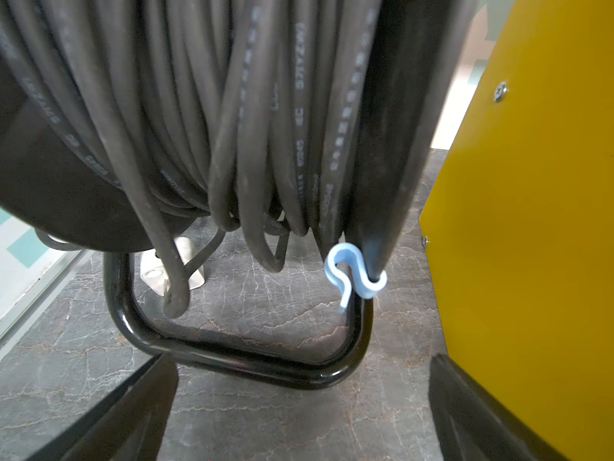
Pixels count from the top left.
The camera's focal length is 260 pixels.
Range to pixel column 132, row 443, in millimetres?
~77 millimetres
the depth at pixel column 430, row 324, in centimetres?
~20.7 centimetres
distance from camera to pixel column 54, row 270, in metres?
~0.222 metres
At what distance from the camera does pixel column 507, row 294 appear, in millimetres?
~141 millimetres
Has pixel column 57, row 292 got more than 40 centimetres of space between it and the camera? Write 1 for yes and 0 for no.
0
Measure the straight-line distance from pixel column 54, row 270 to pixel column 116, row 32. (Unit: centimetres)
~25.4 centimetres
